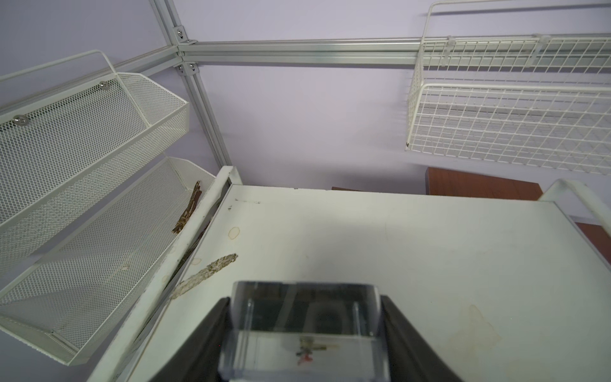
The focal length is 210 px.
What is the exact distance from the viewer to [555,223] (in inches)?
6.45

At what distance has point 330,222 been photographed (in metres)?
0.185

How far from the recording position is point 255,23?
1.330 ft

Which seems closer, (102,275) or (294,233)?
(294,233)

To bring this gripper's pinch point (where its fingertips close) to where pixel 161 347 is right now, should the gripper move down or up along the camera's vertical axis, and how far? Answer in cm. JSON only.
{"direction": "down", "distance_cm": 4.2}

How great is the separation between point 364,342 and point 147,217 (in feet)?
1.700

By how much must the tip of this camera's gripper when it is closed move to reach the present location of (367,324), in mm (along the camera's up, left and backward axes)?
(8, -21, 24)

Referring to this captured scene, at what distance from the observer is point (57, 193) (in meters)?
0.224

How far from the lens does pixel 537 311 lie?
0.125 m

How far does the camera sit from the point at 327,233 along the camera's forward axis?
0.581 ft

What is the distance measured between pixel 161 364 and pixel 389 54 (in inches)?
17.07

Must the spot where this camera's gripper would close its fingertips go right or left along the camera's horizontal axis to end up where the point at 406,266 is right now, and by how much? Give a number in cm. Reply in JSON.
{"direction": "right", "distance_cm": 7.4}

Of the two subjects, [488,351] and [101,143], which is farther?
[101,143]

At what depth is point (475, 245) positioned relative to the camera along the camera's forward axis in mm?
158

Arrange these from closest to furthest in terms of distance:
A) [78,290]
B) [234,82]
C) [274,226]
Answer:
[274,226] → [78,290] → [234,82]

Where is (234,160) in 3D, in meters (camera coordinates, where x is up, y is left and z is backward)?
(0.078, 0.214, -0.675)

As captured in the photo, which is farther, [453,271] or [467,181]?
[467,181]

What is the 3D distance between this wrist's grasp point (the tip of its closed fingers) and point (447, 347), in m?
0.090

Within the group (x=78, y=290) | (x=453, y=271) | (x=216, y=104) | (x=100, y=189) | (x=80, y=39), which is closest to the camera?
(x=453, y=271)

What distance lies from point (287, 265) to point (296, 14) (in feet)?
1.295

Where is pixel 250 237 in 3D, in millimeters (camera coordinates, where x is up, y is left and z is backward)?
(-41, 44, -182)

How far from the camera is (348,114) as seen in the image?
0.449 m

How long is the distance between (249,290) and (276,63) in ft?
1.470

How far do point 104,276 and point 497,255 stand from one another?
571mm

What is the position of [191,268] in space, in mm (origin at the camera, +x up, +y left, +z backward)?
(-60, 86, -167)

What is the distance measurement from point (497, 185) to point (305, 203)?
31.8cm

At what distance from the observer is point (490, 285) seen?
0.452 ft
